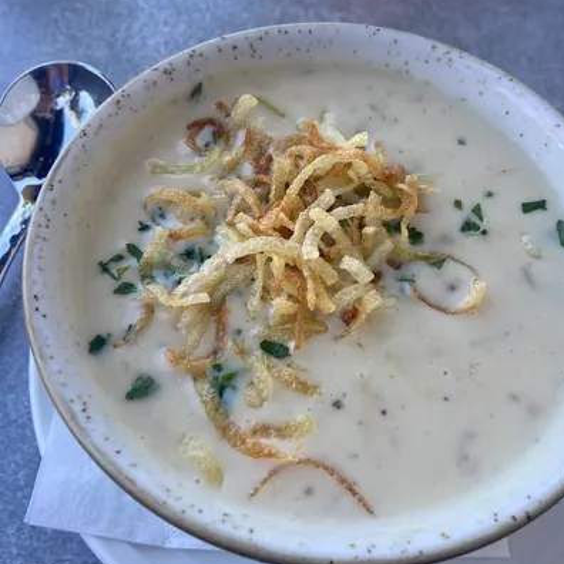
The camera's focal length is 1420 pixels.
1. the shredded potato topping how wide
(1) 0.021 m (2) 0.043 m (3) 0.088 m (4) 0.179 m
3
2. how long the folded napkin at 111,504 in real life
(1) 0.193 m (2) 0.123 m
2
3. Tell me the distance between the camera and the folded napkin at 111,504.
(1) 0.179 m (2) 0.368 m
2
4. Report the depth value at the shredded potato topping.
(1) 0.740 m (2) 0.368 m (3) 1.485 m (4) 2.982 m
2
